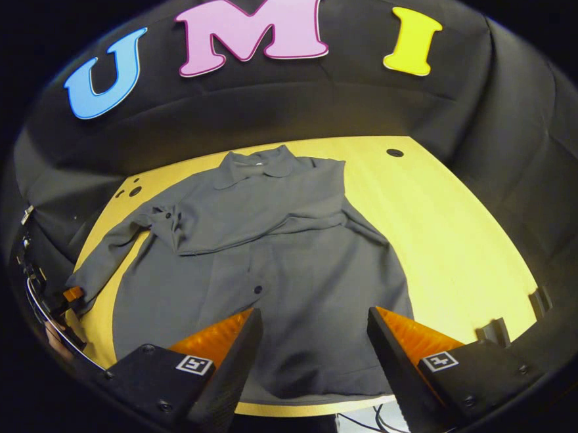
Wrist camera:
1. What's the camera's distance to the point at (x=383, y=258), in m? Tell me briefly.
0.301 m or so.
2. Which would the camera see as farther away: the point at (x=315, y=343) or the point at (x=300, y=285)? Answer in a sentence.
It's the point at (x=300, y=285).
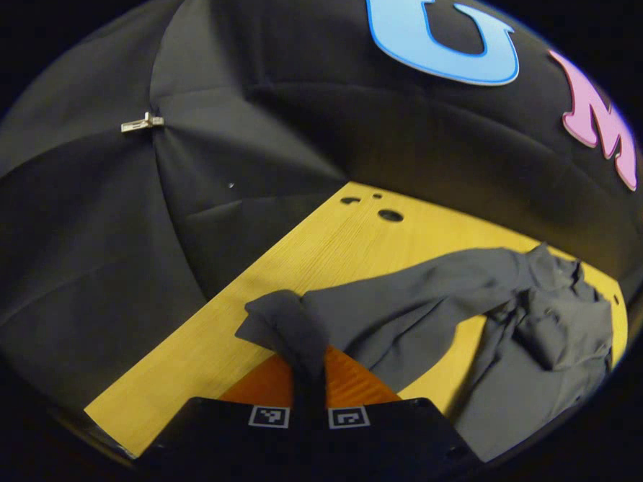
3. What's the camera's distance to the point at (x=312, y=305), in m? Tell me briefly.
0.244 m or so.
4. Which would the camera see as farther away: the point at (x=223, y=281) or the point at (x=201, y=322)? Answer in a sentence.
It's the point at (x=223, y=281).
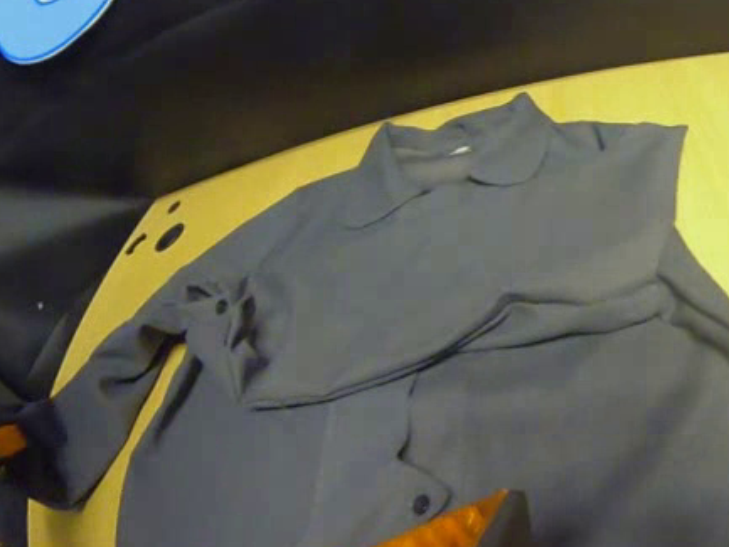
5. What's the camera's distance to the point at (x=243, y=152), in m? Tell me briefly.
0.763 m or so.
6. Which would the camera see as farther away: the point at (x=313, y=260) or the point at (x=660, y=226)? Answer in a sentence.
It's the point at (x=313, y=260).
